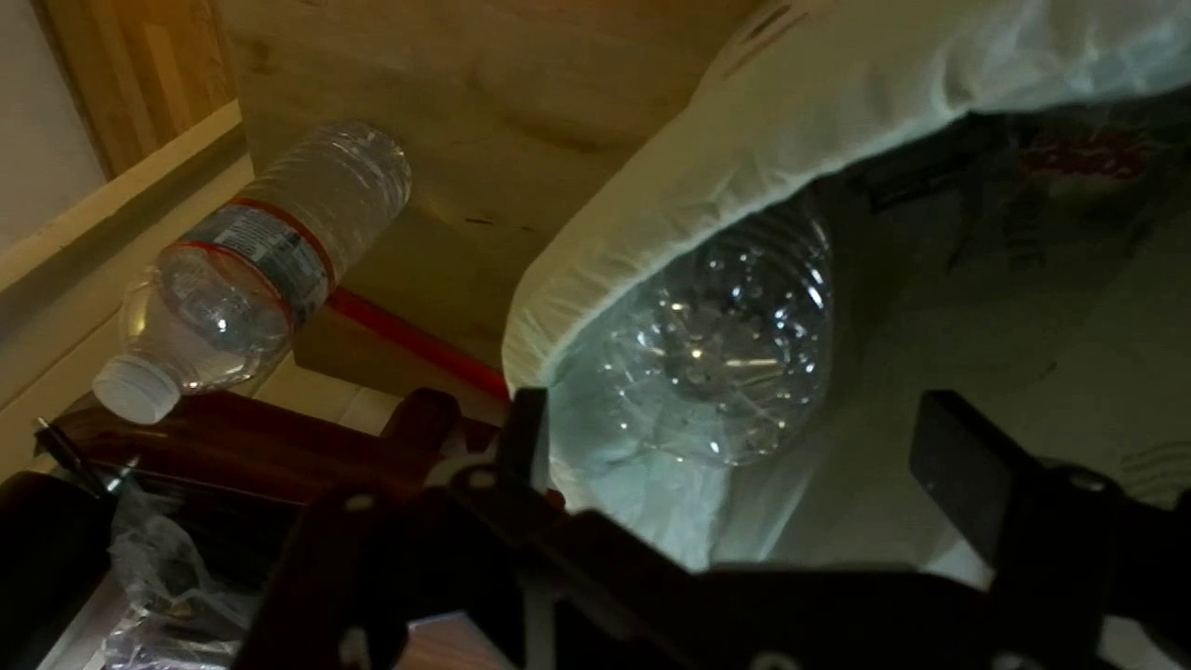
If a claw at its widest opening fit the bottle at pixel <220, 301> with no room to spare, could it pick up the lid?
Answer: Yes.
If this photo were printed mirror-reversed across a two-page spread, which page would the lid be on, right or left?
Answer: Right.
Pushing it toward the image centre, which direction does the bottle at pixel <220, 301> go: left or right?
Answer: Right.
